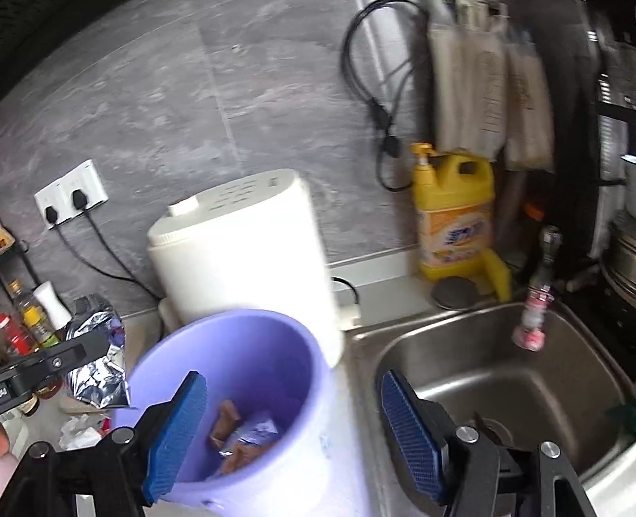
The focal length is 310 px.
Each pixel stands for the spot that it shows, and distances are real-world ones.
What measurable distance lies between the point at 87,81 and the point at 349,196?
520 mm

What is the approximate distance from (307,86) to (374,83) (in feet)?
0.351

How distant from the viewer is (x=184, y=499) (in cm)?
13.8

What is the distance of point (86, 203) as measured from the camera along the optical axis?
462 millimetres

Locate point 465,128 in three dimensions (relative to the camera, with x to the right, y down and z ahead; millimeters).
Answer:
(227, -203, 415)

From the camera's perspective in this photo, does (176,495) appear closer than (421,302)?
Yes

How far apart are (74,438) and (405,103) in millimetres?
743

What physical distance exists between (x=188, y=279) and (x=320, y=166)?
0.291 meters

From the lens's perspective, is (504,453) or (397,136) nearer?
(504,453)

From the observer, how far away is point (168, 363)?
11.02 inches

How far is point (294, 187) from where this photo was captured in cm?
33.3

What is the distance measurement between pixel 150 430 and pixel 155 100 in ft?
1.690

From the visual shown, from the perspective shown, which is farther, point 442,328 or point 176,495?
point 442,328

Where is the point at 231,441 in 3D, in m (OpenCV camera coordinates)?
(-0.085, 0.182, 0.266)

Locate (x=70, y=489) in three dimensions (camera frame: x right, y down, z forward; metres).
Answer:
(-0.061, 0.056, 0.043)

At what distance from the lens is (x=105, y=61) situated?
0.366m

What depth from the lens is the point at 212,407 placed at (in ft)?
1.052

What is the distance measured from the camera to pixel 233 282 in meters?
0.317

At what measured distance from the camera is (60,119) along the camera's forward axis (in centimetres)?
39.1

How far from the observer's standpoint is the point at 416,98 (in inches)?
17.82

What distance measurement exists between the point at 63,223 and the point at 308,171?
494mm

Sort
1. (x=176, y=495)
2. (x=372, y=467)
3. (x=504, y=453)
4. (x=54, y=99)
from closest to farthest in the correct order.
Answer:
1. (x=504, y=453)
2. (x=176, y=495)
3. (x=372, y=467)
4. (x=54, y=99)

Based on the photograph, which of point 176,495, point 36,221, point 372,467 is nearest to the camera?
point 176,495
